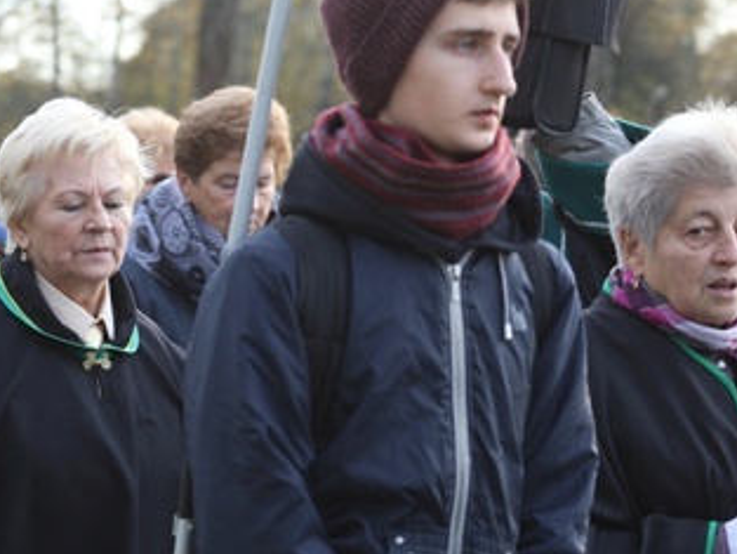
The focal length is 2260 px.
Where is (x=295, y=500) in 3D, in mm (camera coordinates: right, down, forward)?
(-110, 336, 3389)

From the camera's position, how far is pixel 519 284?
12.3ft

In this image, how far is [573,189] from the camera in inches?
225

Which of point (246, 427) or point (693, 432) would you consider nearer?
point (246, 427)

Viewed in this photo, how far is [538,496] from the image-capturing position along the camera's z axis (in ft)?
12.3

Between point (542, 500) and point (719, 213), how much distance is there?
1208 millimetres

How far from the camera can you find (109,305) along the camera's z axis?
5.49m

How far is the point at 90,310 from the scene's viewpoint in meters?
5.43

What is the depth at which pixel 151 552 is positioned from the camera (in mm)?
5312

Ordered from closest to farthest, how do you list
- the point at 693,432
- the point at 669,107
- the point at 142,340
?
the point at 693,432
the point at 142,340
the point at 669,107

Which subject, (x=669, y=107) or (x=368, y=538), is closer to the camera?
(x=368, y=538)

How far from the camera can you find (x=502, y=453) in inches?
143

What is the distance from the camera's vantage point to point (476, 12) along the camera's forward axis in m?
3.63

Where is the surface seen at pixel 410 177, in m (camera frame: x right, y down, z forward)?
(0.07, -0.16, 3.56)

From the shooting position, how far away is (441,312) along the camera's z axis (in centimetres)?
358

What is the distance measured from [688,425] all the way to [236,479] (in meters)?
1.55

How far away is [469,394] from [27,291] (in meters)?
2.02

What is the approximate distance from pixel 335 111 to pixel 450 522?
719 millimetres

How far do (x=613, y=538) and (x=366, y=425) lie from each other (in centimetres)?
128

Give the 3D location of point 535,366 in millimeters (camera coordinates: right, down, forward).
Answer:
(281, 150, 3808)

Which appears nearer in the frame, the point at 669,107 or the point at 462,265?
the point at 462,265

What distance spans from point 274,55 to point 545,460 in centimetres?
100

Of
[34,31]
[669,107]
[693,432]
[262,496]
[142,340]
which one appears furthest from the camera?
[34,31]
